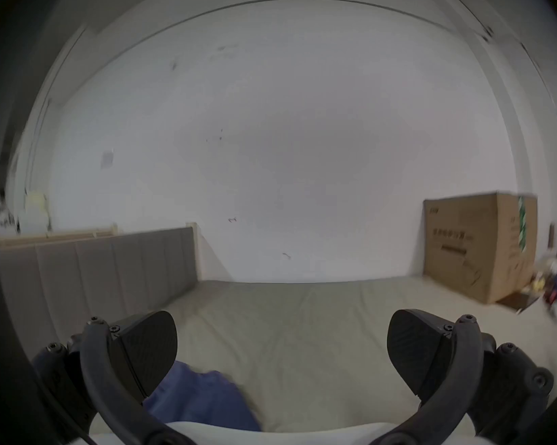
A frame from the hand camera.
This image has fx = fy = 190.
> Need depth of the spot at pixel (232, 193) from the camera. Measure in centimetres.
115.7 centimetres
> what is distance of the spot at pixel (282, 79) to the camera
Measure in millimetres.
1089 millimetres
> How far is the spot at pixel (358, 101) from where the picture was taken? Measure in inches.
40.9 inches
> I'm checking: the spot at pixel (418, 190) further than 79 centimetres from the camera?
yes
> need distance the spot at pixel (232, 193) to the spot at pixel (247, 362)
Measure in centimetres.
93.7 centimetres
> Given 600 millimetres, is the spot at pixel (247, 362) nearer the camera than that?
yes
